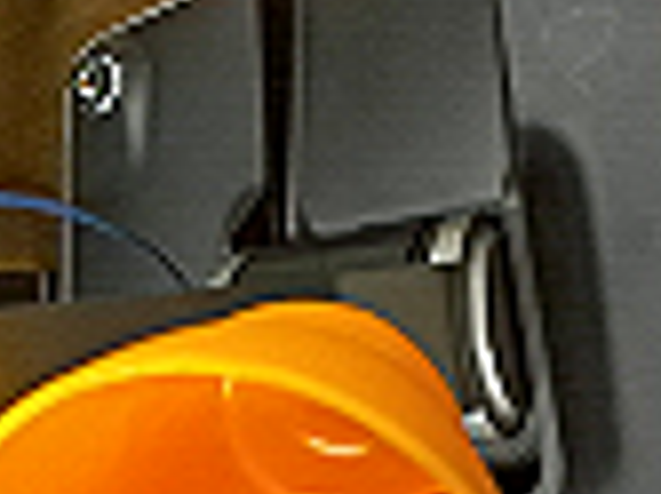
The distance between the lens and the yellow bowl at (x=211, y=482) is 16.4 centimeters.
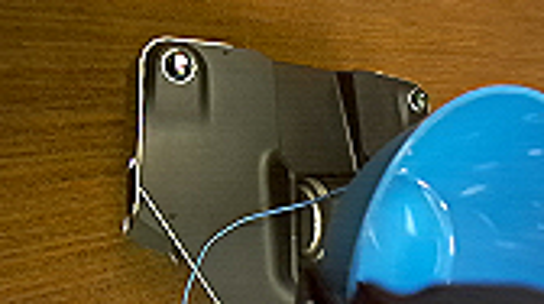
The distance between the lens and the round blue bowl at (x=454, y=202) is 17.4 centimeters.
